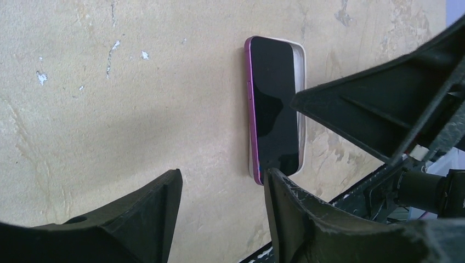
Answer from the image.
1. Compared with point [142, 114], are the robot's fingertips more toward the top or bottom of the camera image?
bottom
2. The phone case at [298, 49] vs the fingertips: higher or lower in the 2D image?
higher
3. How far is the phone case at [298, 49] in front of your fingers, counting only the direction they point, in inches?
7 in
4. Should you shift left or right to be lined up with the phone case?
right
